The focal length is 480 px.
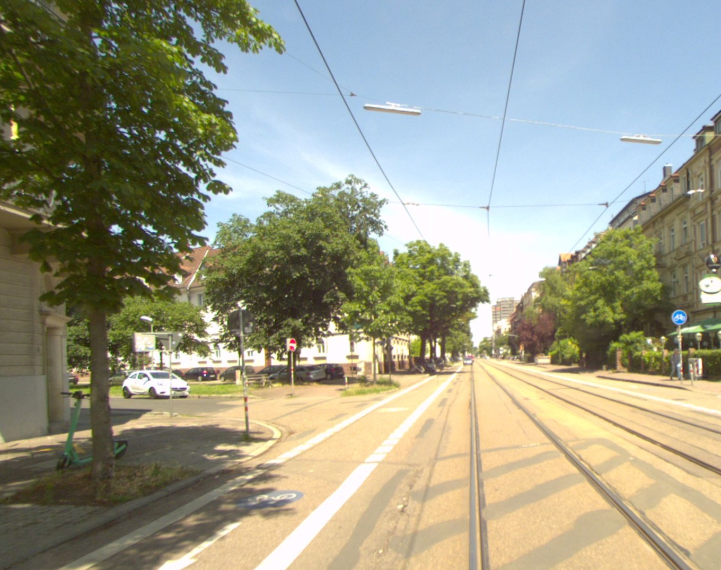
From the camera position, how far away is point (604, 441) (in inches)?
310

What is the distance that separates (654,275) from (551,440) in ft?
100

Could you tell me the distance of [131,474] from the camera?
820 centimetres

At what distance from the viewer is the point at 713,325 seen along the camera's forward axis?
24286mm

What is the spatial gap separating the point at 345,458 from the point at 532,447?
3.35 meters

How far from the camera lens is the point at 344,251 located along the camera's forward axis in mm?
30024

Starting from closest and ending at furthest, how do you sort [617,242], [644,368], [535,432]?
[535,432]
[644,368]
[617,242]

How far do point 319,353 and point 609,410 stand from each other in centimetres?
3780

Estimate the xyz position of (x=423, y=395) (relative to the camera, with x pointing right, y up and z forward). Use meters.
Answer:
(2.85, -4.72, 20.21)

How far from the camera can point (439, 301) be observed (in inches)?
1622

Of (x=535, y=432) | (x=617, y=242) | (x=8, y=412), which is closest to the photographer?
(x=535, y=432)

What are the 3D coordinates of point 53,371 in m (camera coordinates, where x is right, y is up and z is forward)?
(-7.21, -2.25, 13.64)

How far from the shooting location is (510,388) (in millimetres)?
21907

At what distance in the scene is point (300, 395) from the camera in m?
25.1

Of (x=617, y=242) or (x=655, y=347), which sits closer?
(x=655, y=347)

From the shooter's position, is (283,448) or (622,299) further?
(622,299)

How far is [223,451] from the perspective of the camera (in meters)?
10.3

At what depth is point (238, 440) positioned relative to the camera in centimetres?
1169

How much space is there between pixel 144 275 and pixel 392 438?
17.8 ft

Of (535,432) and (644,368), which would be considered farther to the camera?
(644,368)

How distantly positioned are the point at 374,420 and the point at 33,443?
23.8 ft

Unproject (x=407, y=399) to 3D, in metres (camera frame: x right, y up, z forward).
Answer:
(2.00, -4.54, 18.85)

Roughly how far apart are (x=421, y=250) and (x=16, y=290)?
1470 inches
